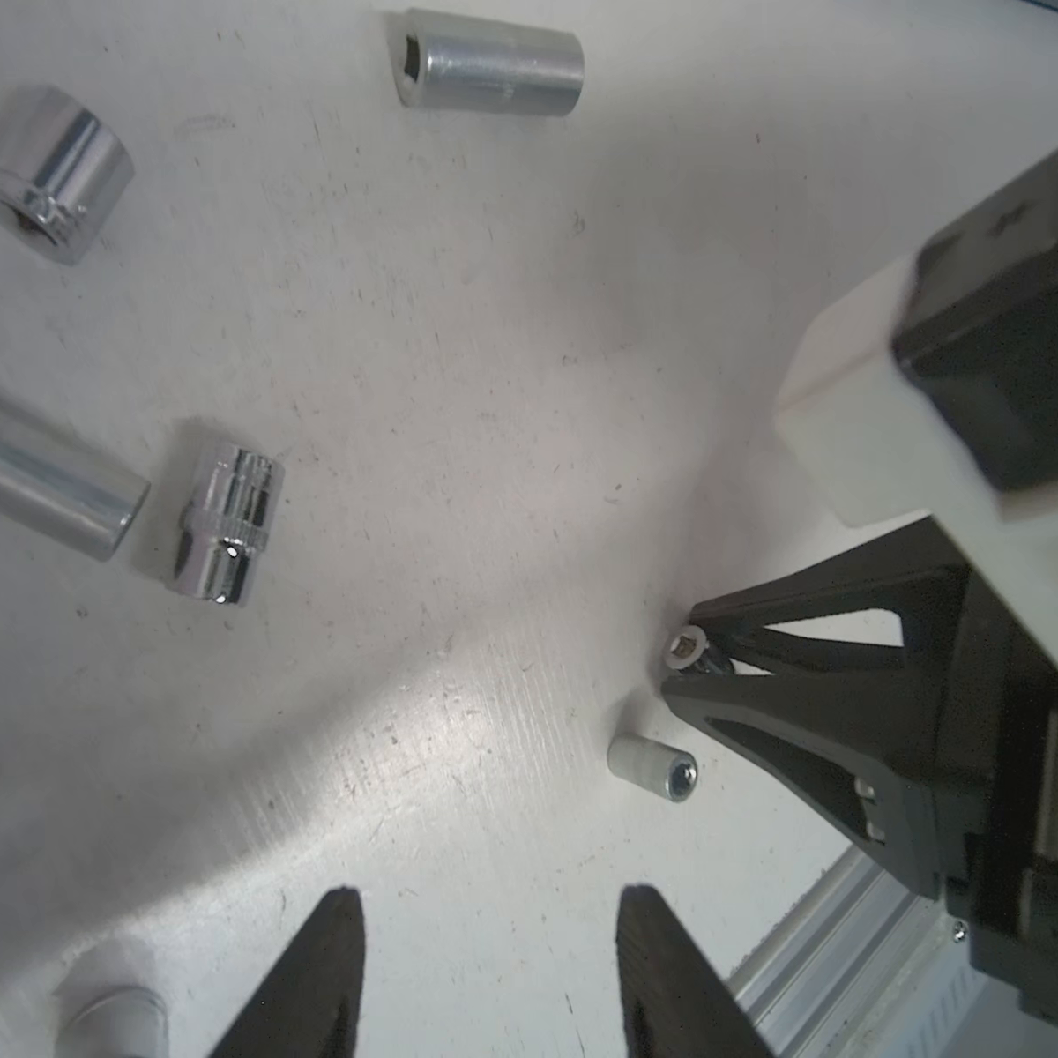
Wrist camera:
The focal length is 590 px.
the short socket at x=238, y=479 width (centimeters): 1.6
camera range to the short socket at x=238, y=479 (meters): 0.115
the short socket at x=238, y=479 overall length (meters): 0.029
